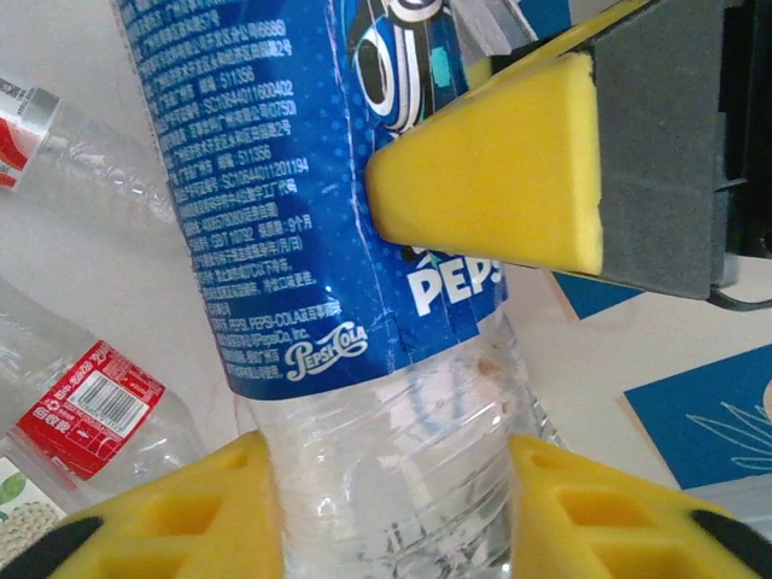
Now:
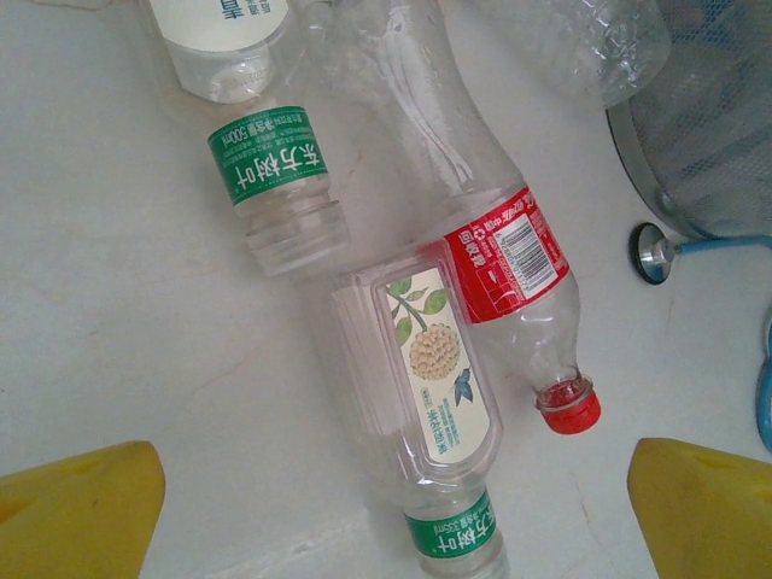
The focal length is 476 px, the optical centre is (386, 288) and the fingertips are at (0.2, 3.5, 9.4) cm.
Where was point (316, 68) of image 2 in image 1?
out of view
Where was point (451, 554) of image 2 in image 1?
out of view
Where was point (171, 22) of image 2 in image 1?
out of view
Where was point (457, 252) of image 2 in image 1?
[40, 428]
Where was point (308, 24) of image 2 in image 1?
out of view
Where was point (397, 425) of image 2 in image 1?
out of view
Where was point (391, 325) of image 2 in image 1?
out of view
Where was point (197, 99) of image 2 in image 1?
out of view
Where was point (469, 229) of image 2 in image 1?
[41, 405]
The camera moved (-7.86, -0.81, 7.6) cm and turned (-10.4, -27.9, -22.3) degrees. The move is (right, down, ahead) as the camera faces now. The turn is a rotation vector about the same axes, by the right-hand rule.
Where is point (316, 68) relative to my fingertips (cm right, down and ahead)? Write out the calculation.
In image 1: out of view, so can't triangulate
Depth by eye: about 22.1 cm
Right of the camera = (x - centre x) * depth / focal length = (316 - 386) * 22.1 / 476 = -3.2 cm
Down from the camera = (y - centre y) * depth / focal length = (68 - 288) * 22.1 / 476 = -10.2 cm
From the fingertips = (right, down, depth) - fingertips = (-3.2, -10.2, 22.1) - (0.2, 3.5, 9.4) = (-3.4, -13.7, 12.7) cm
If I closed now, would that point be between the fingertips? no
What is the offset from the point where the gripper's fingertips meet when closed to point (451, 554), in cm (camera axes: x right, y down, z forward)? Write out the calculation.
In image 1: out of view, so can't triangulate
Depth by eye: about 20.1 cm
Right of the camera = (x - centre x) * depth / focal length = (451 - 386) * 20.1 / 476 = 2.7 cm
Down from the camera = (y - centre y) * depth / focal length = (554 - 288) * 20.1 / 476 = 11.2 cm
From the fingertips = (right, down, depth) - fingertips = (2.7, 11.2, 20.1) - (0.2, 3.5, 9.4) = (2.5, 7.7, 10.7) cm
If I closed now, would that point be between the fingertips? no
